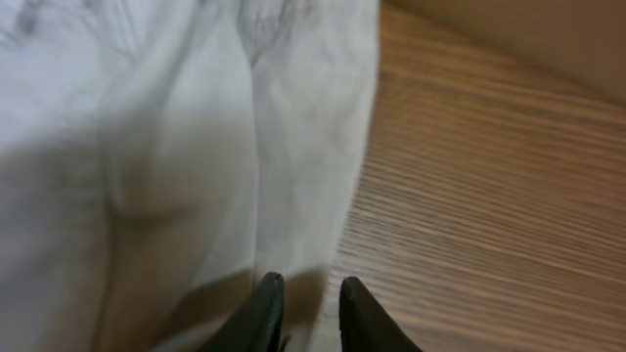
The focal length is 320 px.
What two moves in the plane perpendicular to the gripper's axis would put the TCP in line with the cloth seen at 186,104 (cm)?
5.8 to the left, 3.9 up
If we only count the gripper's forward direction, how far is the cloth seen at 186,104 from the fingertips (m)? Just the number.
0.073
